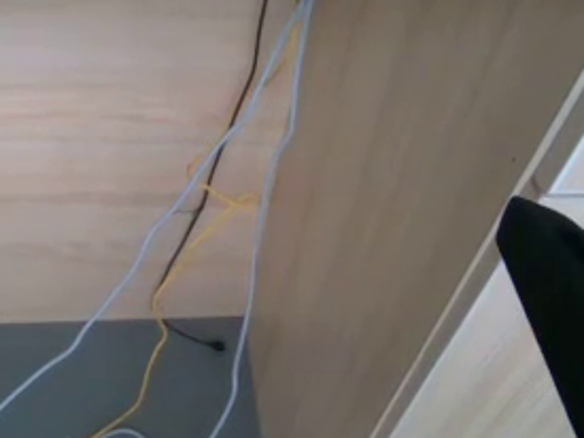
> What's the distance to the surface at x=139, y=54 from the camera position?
Roughly 86.9 centimetres.
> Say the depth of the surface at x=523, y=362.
Around 55.9 centimetres.
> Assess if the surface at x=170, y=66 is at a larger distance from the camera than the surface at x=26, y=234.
No.
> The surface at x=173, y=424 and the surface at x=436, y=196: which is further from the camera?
That's the surface at x=173, y=424.
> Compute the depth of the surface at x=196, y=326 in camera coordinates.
Its depth is about 124.9 centimetres.
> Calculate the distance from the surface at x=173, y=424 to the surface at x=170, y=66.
approx 58.1 centimetres
